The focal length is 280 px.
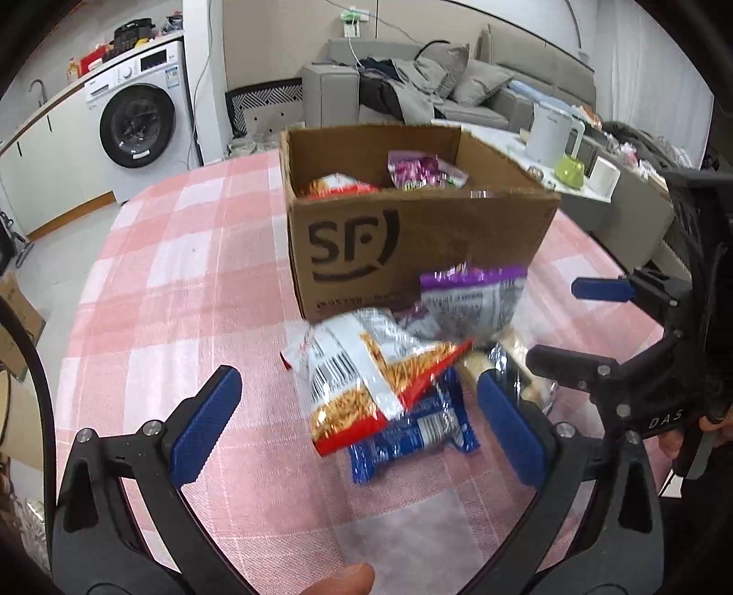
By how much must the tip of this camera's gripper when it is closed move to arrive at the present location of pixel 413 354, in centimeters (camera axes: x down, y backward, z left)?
(0.0, -0.8, -2.7)

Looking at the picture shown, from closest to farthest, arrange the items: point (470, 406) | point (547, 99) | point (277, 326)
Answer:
point (470, 406), point (277, 326), point (547, 99)

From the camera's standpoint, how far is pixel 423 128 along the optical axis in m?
0.28

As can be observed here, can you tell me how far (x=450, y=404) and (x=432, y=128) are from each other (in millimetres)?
286

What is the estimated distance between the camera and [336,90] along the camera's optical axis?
112.9cm

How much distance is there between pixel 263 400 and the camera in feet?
0.60

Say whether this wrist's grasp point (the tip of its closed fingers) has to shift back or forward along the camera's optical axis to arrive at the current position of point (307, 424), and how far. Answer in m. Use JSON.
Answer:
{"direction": "forward", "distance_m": 0.042}

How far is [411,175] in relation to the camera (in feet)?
0.94

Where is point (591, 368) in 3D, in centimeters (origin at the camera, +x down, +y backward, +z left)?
(4.6, -11.2, -12.8)

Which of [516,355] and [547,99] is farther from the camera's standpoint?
[547,99]

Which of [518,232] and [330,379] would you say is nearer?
[330,379]

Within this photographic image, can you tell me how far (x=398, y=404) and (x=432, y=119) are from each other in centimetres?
151.0

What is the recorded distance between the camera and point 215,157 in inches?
55.84

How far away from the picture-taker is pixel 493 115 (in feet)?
5.02

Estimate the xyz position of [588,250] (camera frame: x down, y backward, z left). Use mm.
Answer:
(-56, -340, -367)

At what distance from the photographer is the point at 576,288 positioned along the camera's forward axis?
0.626 ft

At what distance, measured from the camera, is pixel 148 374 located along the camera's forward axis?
0.18 meters

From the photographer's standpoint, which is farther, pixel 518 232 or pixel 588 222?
pixel 588 222

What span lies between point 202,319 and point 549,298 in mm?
361

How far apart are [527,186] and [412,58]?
2.13 m

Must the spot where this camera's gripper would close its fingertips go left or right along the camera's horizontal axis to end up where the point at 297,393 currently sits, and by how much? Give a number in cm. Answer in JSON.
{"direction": "left", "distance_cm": 4.4}

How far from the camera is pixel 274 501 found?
13.4 cm

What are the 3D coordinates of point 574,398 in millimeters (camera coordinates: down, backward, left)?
(102, -184, -193)

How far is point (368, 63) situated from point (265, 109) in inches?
33.41

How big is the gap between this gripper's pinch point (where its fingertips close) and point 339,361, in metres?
0.01

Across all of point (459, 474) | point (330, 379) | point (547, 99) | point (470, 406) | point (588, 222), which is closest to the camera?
point (330, 379)
